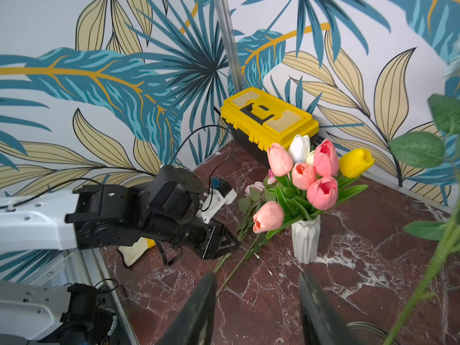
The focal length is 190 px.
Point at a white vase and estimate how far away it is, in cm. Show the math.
Position in the image: (305, 229)
Endpoints: (292, 239), (318, 239)
Size in pixels = 318 − 292 = 26 px
True size ≈ 5.4 cm
Distance = focal length × true size / size in pixels = 190 × 5.4 / 26 = 39.5 cm
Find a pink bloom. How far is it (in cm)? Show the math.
Position in the image: (322, 193)
Endpoints: (321, 178), (324, 209)
Size in pixels = √((324 − 321)² + (209 − 178)²) = 31 px
True size ≈ 3.7 cm
Distance = focal length × true size / size in pixels = 190 × 3.7 / 31 = 22.7 cm
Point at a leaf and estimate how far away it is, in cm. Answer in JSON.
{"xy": [391, 97], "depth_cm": 49.2}
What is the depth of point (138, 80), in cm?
58.5
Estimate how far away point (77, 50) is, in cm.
46.9
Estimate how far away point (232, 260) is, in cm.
52.2
